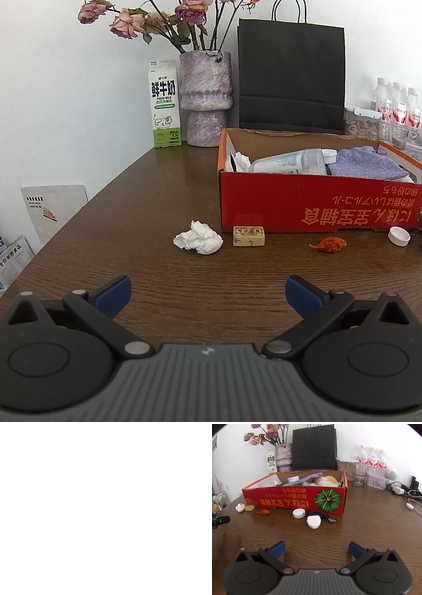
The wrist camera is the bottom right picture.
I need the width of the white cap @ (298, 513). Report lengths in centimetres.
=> 3.0 centimetres
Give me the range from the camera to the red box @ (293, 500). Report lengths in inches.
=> 9.2 inches
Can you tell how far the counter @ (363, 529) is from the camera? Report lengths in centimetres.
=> 19.3 centimetres
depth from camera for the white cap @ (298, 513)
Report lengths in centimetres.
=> 22.8 centimetres
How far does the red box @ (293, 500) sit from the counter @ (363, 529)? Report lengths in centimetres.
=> 17.6 centimetres
